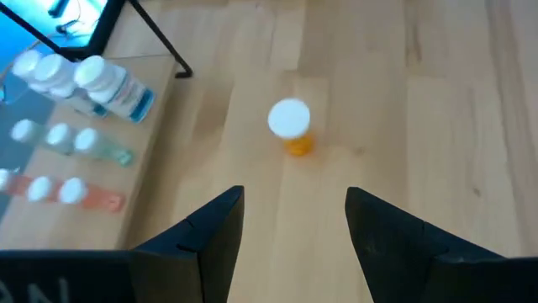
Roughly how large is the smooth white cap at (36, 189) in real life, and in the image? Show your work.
Actual size ~ 2.6 cm
Endpoints: (28, 189), (52, 189)
Size in pixels = 52 - 28 = 24 px
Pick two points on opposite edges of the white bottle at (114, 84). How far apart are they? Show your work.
Actual size ~ 5.0 cm
Endpoints: (102, 105), (124, 70)
Size in pixels = sqrt((124 - 102)**2 + (105 - 70)**2) = 41 px
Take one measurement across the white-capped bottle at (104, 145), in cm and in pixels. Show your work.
Actual size ~ 2.7 cm
Endpoints: (100, 158), (108, 137)
Size in pixels = sqrt((108 - 100)**2 + (158 - 137)**2) = 22 px
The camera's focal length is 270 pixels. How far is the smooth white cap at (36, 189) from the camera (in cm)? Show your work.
Depth = focal length * actual size / size in pixels = 270 * 2.6 / 24 = 29.2 cm
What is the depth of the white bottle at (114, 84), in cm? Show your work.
Depth = focal length * actual size / size in pixels = 270 * 5.0 / 41 = 32.9 cm
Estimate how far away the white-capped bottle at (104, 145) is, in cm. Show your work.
Depth = focal length * actual size / size in pixels = 270 * 2.7 / 22 = 33.1 cm
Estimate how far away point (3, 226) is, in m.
0.365
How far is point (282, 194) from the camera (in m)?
0.329
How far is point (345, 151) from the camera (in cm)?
32.7
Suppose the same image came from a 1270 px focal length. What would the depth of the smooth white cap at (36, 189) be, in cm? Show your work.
Depth = focal length * actual size / size in pixels = 1270 * 2.6 / 24 = 137.6 cm
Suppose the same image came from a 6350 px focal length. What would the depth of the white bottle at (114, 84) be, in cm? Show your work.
Depth = focal length * actual size / size in pixels = 6350 * 5.0 / 41 = 774.4 cm
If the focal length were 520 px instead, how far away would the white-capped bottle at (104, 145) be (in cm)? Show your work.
Depth = focal length * actual size / size in pixels = 520 * 2.7 / 22 = 63.8 cm
